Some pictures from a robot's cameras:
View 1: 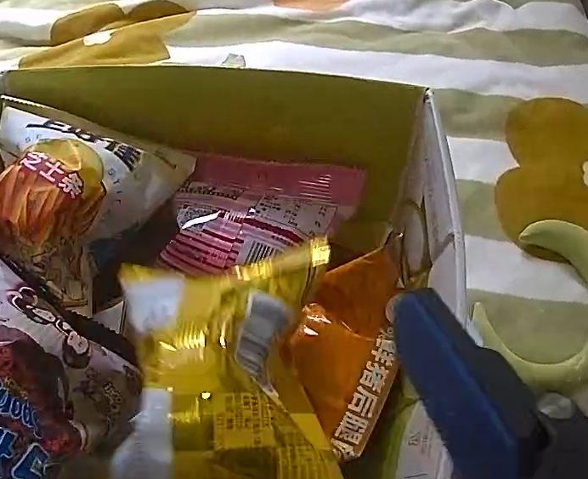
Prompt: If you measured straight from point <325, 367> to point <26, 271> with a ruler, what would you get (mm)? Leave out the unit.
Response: 123

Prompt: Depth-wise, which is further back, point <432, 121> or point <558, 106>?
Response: point <558, 106>

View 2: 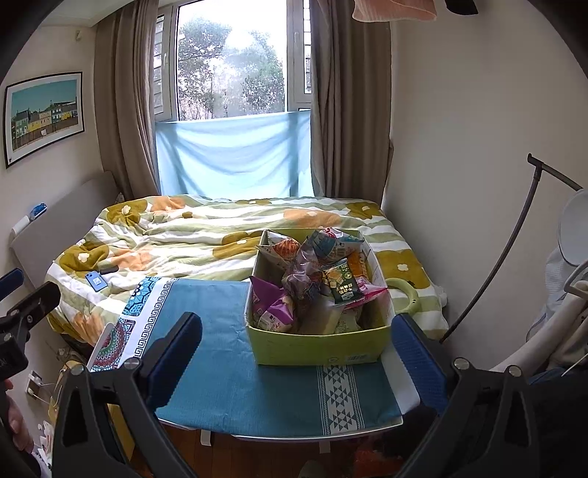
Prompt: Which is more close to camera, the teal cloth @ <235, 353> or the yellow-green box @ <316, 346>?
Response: yellow-green box

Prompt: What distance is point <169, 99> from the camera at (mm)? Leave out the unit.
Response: 1180

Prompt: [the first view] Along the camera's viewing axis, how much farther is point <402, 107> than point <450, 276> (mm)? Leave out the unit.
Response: 58

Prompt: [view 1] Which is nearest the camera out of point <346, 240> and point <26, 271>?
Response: point <26, 271>

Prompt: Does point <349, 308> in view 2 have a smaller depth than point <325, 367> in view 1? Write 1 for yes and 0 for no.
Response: 0

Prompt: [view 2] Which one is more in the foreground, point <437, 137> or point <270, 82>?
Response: point <437, 137>

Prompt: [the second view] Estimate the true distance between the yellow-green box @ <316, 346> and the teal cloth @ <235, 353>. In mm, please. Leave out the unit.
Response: 182

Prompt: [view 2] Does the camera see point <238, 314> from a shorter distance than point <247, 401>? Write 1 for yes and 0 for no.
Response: 0

